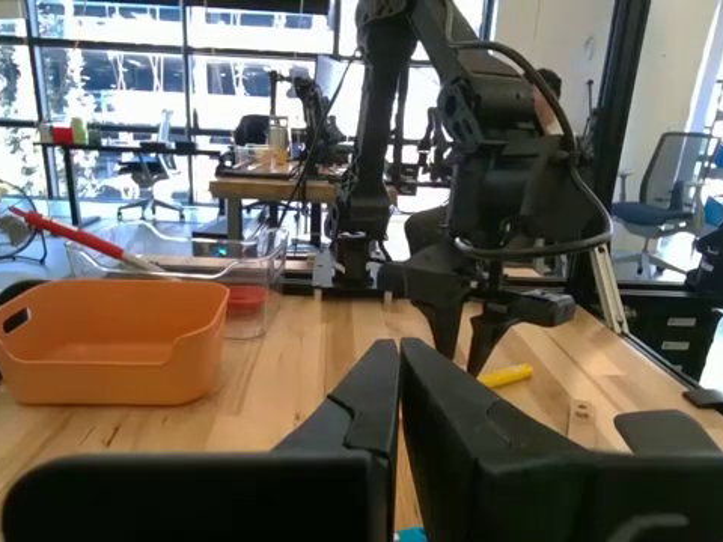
[request] Between the point at (94, 414) and the point at (116, 56), which is at greater depth?
[reply] The point at (116, 56)
[request] How much distance separates the camera from the point at (5, 65)? Round it. Say it as you would aloud.
[reply] Three hundred sixty-six centimetres
[request] How far off is the point at (207, 121) from whoever took this picture? Round it. Say it as you would aloud.
[reply] Three hundred eighty-five centimetres
